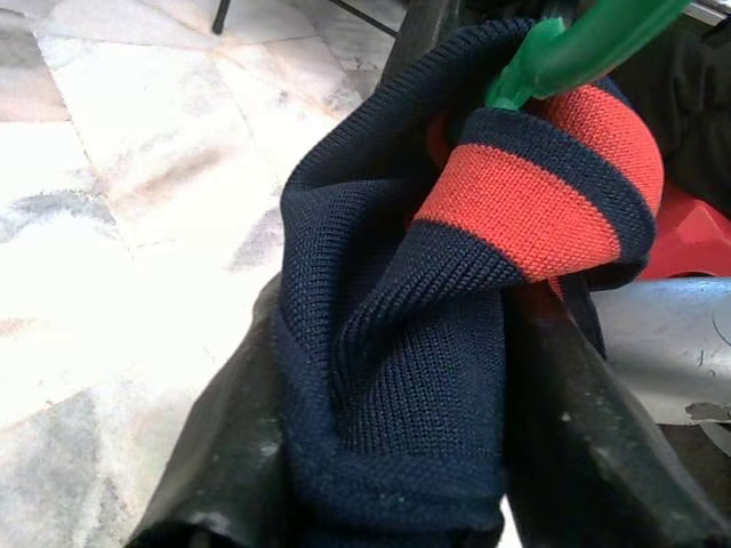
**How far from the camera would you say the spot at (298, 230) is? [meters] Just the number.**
0.075

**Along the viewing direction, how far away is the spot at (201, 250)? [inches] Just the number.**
32.6

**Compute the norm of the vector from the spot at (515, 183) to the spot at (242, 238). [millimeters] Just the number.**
844

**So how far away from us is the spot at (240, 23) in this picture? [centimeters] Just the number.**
108.0

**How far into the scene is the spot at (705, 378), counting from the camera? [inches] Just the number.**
8.4

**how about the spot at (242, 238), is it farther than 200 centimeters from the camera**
No

